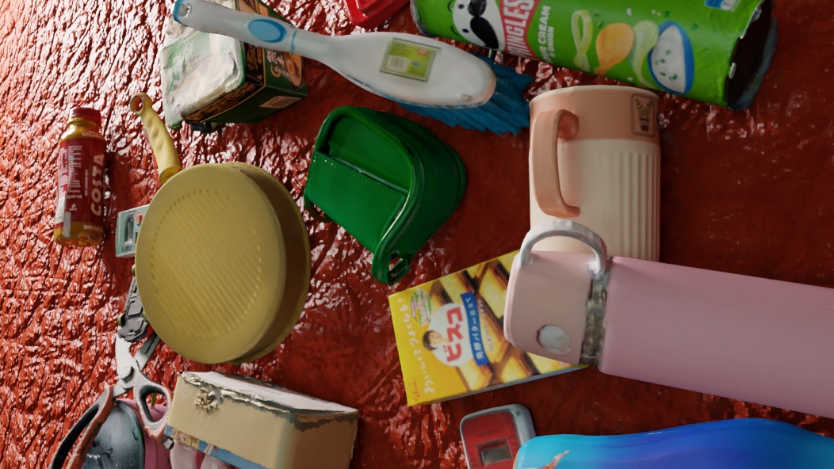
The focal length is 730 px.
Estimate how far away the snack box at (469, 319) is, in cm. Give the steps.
Edge pixels: (408, 405), (578, 365)
Physical size ~ 12.7 cm
Apparent size = sqrt((578 - 408)**2 + (405 - 365)**2) = 175 px
Distance from the camera = focal length * physical size / apparent size = 730 * 12.7 / 175 = 53.0 cm
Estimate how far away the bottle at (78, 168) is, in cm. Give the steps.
Edge pixels: (82, 107), (78, 246)
Physical size ~ 17.6 cm
Apparent size = sqrt((82 - 78)**2 + (246 - 107)**2) = 139 px
Distance from the camera = focal length * physical size / apparent size = 730 * 17.6 / 139 = 92.4 cm
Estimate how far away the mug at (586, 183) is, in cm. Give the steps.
Edge pixels: (612, 85), (612, 256)
Physical size ~ 10.7 cm
Apparent size = 256 - 85 = 171 px
Distance from the camera = focal length * physical size / apparent size = 730 * 10.7 / 171 = 45.7 cm
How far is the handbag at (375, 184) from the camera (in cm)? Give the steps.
Edge pixels: (321, 124), (447, 221)
Physical size ~ 13.1 cm
Apparent size = sqrt((447 - 321)**2 + (221 - 124)**2) = 159 px
Distance from the camera = focal length * physical size / apparent size = 730 * 13.1 / 159 = 60.1 cm
